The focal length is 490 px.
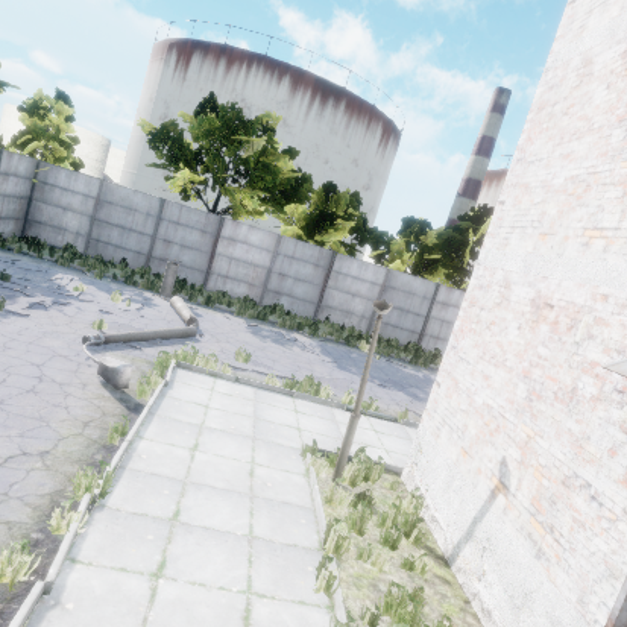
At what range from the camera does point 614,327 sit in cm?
532

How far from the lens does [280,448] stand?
9.26 metres

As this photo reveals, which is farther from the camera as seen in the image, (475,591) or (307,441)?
(307,441)

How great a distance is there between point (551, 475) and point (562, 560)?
89cm

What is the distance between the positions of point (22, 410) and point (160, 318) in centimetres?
853

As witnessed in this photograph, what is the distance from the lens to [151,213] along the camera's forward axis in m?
23.3

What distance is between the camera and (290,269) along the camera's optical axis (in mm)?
24611

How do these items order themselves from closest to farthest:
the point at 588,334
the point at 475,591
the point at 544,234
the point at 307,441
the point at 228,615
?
the point at 228,615 < the point at 588,334 < the point at 475,591 < the point at 544,234 < the point at 307,441

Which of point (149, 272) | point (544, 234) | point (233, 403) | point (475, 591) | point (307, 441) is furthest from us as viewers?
point (149, 272)

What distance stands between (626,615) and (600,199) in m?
4.81

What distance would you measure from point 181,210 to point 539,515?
21.2 metres

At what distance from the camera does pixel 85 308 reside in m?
14.6

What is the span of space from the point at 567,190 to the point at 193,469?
692cm

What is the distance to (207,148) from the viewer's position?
77.6ft

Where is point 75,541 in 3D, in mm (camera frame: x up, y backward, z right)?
(-2515, -5420, -2636)

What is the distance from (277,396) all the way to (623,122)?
888 centimetres

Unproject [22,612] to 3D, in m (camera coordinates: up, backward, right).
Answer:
(-2.58, -4.24, -2.51)

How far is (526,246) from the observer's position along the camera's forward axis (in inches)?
295

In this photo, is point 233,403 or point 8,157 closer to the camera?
point 233,403

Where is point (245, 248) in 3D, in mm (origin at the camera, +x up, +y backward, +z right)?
(3258, -24163, -3403)

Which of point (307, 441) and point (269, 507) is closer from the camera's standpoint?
point (269, 507)

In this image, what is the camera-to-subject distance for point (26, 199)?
22.3m

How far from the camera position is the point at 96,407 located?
864cm
